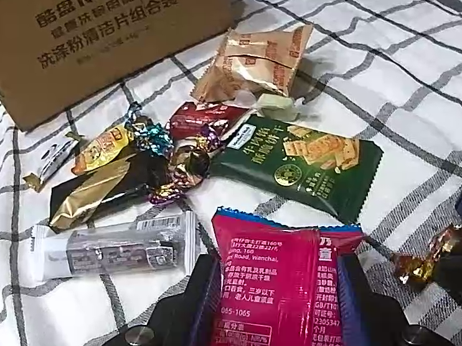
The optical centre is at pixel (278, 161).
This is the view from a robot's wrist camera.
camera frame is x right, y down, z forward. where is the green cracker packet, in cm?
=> (2.3, 0.1, 19.9)
